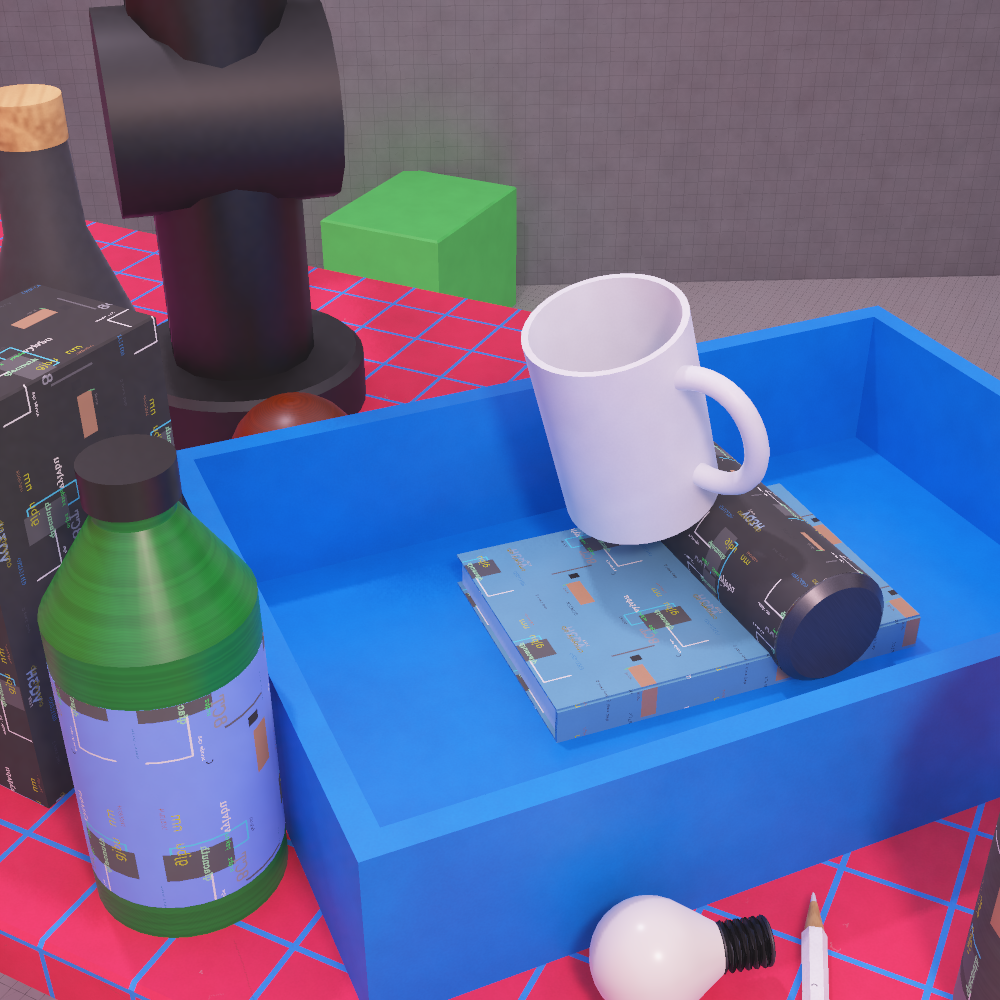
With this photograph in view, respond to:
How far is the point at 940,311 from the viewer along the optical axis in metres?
3.002

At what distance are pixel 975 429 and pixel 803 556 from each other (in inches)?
6.09

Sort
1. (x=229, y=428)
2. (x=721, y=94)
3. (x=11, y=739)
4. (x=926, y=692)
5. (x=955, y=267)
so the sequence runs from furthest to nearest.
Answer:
1. (x=955, y=267)
2. (x=721, y=94)
3. (x=229, y=428)
4. (x=11, y=739)
5. (x=926, y=692)

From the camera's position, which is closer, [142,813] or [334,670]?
[142,813]

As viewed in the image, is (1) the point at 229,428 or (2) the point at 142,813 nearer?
(2) the point at 142,813

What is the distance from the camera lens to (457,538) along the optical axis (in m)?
0.682

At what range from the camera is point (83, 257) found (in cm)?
55.3

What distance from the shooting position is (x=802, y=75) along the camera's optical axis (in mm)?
2901

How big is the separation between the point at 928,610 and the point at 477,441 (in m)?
0.221

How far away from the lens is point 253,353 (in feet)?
2.453

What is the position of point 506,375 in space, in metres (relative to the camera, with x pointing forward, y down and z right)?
(0.836, -0.075, 0.004)

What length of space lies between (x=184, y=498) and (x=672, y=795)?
246 mm

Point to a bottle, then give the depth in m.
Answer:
(164, 701), 0.425 m

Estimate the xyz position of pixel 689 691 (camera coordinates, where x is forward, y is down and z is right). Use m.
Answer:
(0.571, 0.078, 0.078)

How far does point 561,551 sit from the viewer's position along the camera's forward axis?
25.32 inches

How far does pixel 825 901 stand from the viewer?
0.493m

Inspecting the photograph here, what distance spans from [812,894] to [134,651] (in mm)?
248

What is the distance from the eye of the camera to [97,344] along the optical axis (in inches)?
19.22

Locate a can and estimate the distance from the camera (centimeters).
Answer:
(782, 580), 57.2 centimeters
